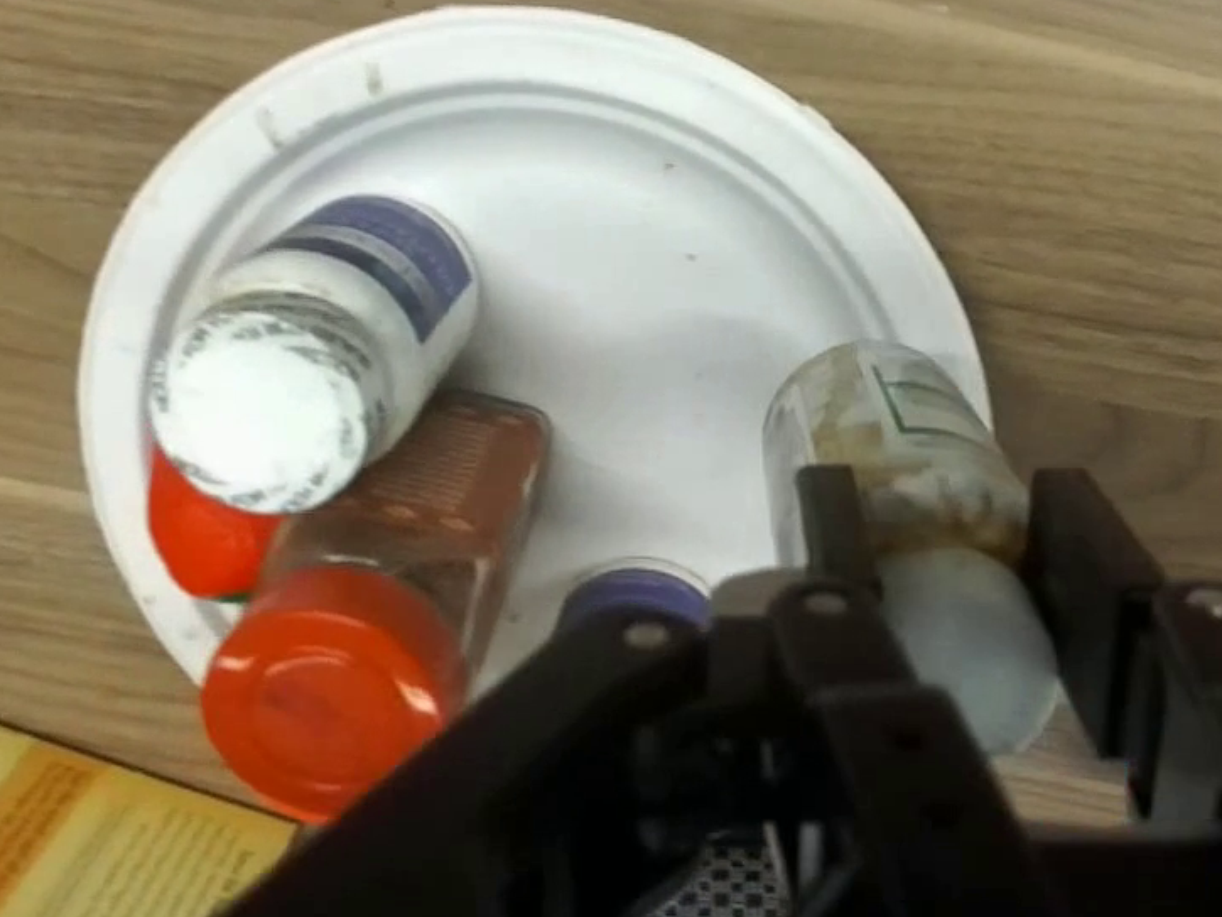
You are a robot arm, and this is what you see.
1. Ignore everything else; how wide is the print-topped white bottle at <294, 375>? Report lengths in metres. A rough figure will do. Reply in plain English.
The real width of the print-topped white bottle at <294, 375> is roughly 0.04 metres.
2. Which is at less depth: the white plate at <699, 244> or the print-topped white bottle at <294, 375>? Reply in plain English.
Of the print-topped white bottle at <294, 375> and the white plate at <699, 244>, the one nearer the lens is the print-topped white bottle.
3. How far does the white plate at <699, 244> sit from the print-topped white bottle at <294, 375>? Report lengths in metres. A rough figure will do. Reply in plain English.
The actual distance between the print-topped white bottle at <294, 375> and the white plate at <699, 244> is close to 0.11 metres.
